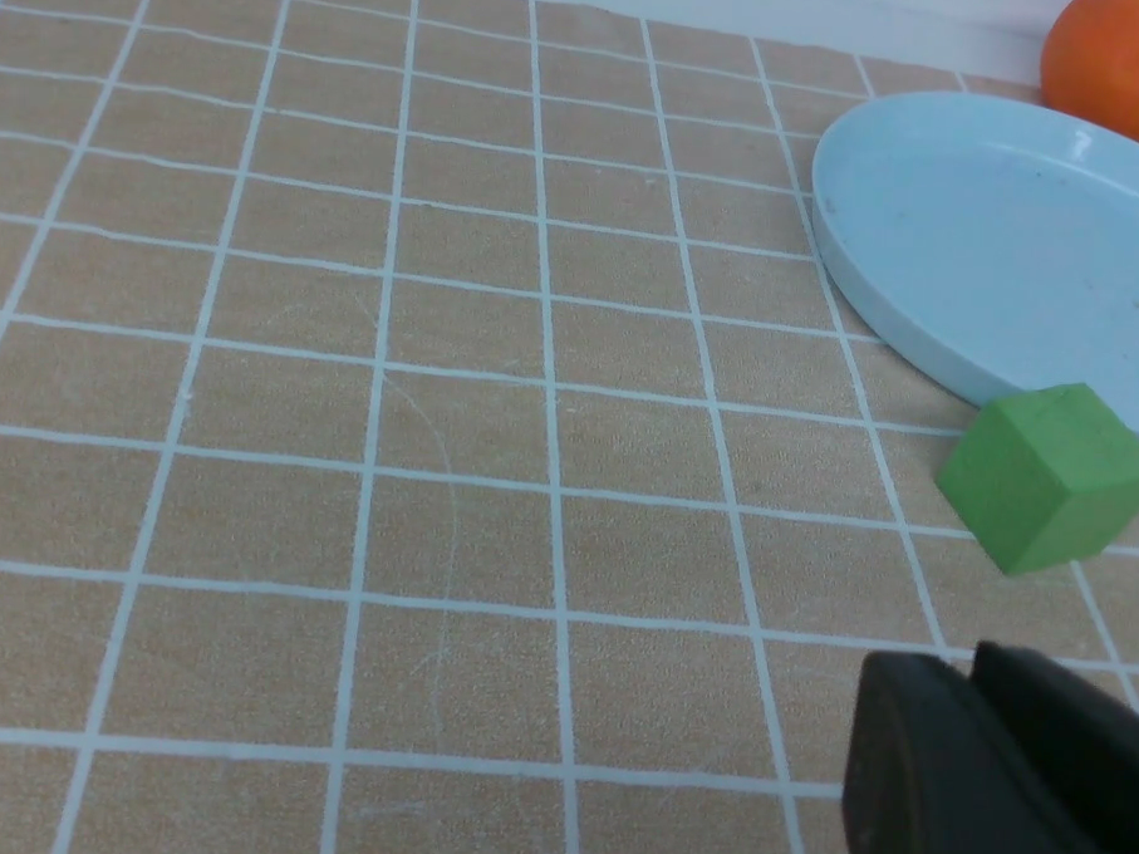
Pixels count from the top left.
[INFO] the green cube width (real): 2 inches.
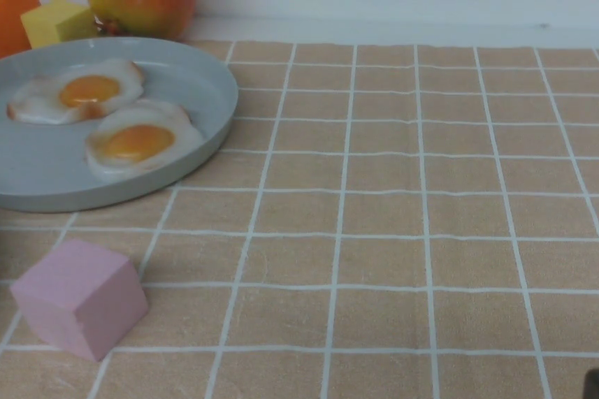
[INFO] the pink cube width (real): 2 inches.
